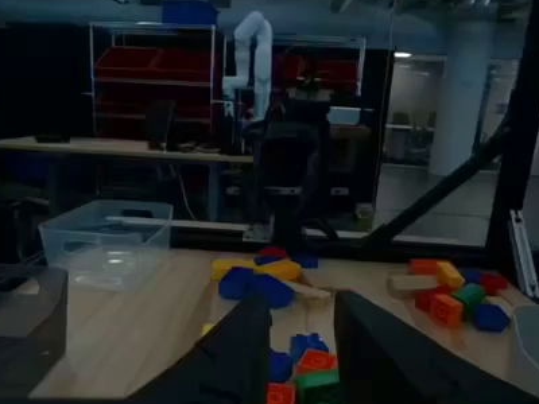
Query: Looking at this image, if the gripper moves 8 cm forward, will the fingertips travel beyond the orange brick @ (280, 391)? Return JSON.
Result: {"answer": false}
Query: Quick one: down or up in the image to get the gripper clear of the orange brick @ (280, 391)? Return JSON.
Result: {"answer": "up"}
